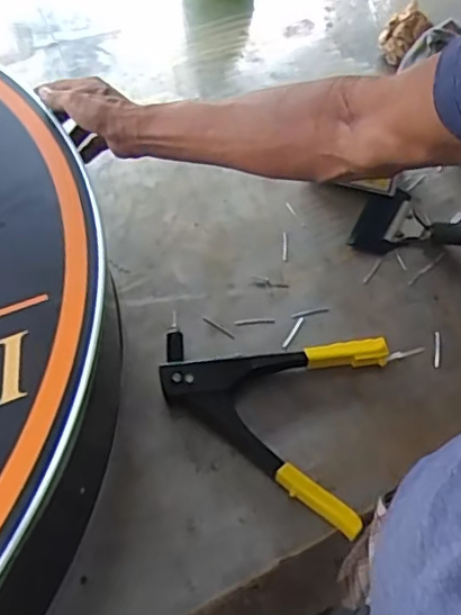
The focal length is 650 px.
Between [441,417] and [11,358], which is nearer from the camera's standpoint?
[11,358]

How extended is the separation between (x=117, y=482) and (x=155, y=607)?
0.110 metres

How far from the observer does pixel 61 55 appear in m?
0.999

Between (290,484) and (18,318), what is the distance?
284mm

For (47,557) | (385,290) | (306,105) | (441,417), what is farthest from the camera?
(385,290)

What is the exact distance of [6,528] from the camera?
45.3 cm

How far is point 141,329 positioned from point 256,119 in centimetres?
29.1

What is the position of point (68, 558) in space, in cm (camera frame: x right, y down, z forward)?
(-13.7, 21.1, 59.2)

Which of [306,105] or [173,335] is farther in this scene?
[173,335]

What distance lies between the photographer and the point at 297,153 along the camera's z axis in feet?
1.690

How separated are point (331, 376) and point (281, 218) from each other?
0.741 feet

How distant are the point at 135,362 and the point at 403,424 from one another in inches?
11.08

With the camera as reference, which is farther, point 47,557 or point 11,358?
point 47,557

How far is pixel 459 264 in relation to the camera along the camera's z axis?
2.533 feet

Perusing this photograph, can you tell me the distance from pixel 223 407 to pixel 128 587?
0.567 ft

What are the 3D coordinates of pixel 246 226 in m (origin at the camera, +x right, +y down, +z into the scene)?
(0.021, -0.102, 0.806)

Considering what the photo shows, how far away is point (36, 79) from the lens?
3.238 feet

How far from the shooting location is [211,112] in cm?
56.0

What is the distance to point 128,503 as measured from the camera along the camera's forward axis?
2.044 ft

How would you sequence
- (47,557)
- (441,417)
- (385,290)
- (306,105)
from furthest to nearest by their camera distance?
(385,290), (441,417), (47,557), (306,105)

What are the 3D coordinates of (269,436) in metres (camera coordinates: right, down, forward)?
(0.039, 0.124, 0.650)

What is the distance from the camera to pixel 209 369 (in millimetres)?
666

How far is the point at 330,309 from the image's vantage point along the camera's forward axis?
73.8 cm
